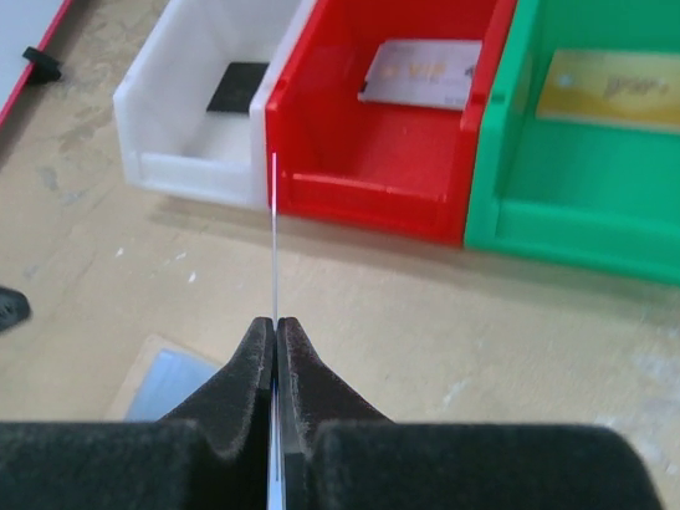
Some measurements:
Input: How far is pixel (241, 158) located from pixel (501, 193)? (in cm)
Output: 19.3
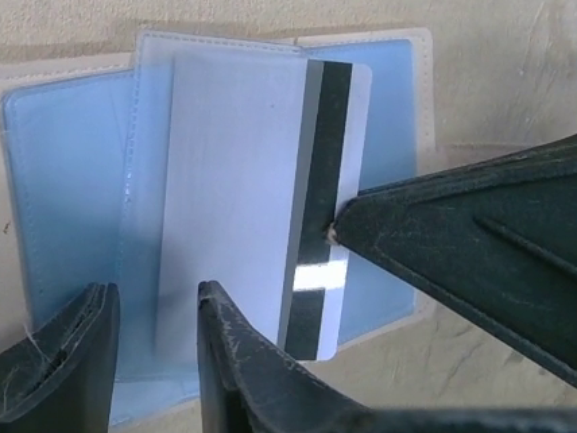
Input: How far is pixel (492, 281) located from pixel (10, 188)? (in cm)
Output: 12.6
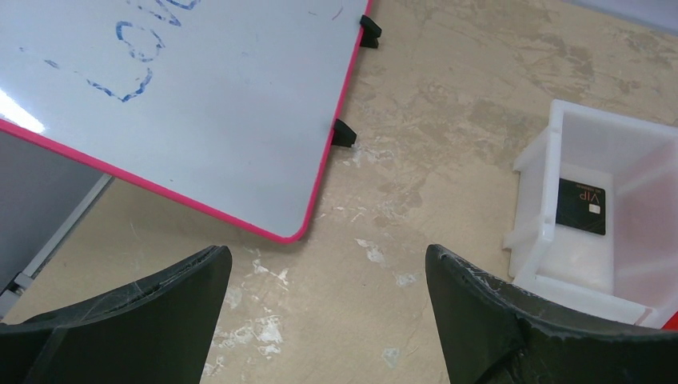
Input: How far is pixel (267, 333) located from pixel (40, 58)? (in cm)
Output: 25.7
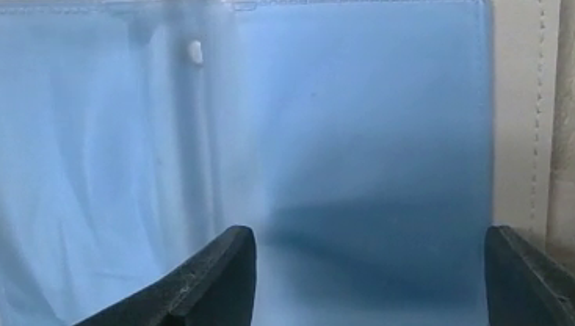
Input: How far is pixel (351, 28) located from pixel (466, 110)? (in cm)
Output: 3.1
